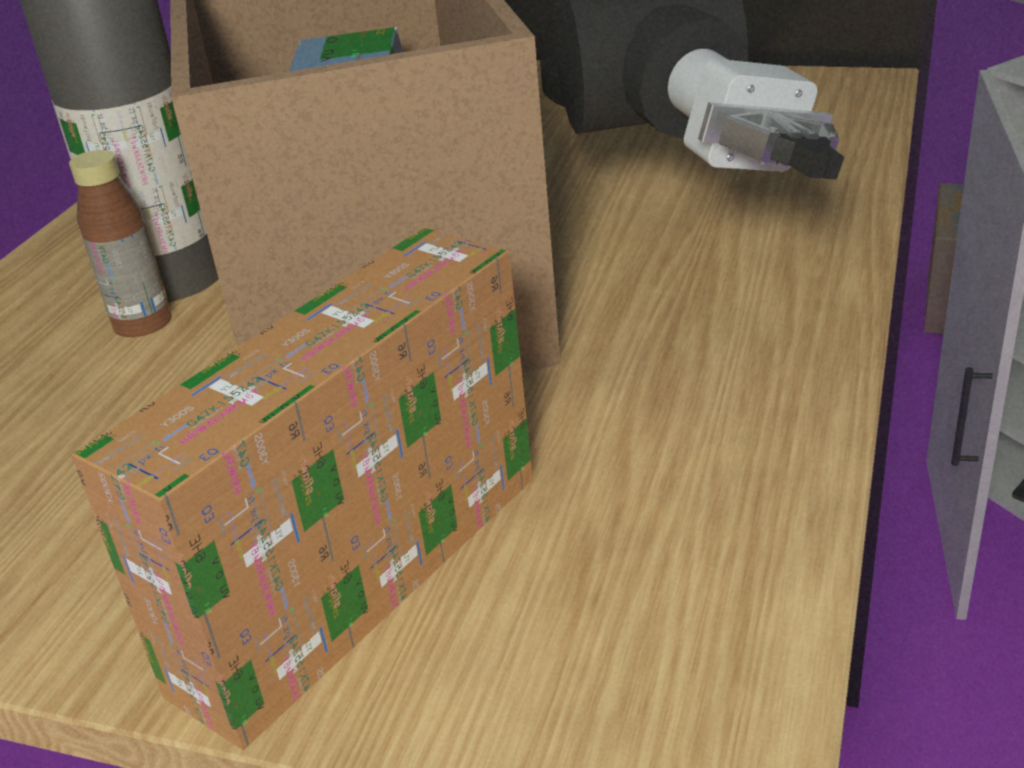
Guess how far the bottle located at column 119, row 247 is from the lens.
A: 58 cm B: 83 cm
B
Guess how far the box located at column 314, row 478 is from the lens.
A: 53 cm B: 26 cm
A
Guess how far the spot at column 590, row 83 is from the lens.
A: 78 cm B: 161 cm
A
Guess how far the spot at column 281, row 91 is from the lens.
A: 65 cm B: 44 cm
A
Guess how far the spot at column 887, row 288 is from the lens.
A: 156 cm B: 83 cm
B
